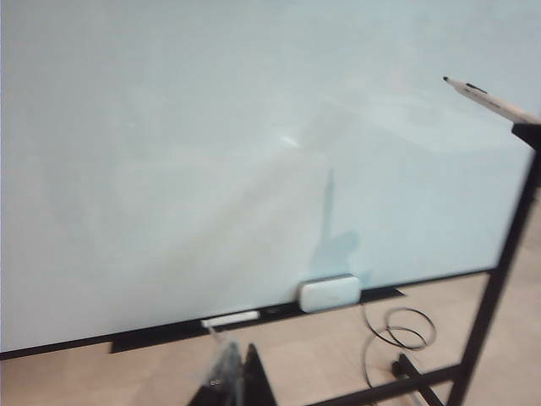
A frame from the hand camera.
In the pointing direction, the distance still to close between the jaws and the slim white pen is 359 mm.
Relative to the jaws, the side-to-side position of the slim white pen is 266 mm to the right.
